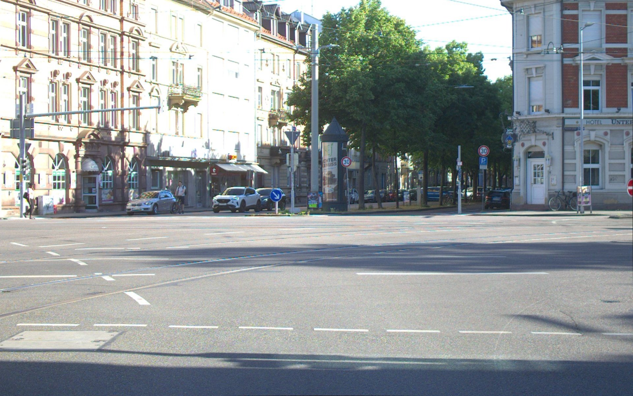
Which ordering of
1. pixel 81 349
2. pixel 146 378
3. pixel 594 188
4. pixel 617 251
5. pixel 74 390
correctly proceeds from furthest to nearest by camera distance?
pixel 594 188 → pixel 617 251 → pixel 81 349 → pixel 146 378 → pixel 74 390

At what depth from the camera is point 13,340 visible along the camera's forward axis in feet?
32.6

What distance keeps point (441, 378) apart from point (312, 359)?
118cm

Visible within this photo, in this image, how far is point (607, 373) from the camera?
893cm

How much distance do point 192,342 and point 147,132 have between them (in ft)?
218

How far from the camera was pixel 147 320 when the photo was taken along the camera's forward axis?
37.2 feet

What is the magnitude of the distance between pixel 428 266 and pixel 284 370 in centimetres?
995

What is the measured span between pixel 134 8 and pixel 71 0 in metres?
8.23

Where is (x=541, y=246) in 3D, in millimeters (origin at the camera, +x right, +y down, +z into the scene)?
(4676, 1079, 23269)

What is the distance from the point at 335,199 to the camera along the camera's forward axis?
65.3 metres

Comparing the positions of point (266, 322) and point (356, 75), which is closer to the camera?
point (266, 322)

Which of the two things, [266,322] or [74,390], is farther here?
[266,322]

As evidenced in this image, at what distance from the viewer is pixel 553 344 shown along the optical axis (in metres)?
10.3

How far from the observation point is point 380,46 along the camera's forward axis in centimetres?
7042

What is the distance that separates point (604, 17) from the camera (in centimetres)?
5759

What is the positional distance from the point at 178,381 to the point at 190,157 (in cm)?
7201

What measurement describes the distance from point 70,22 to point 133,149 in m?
10.8

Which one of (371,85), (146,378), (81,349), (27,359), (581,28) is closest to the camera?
(146,378)

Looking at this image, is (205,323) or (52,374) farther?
(205,323)

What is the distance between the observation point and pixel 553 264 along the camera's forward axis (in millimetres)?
18969

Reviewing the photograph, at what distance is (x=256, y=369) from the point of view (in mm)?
8763

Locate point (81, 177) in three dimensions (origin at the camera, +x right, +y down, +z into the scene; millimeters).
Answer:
(-13826, -966, 67033)

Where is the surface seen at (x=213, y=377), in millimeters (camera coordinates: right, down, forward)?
(-756, 1362, 8435)
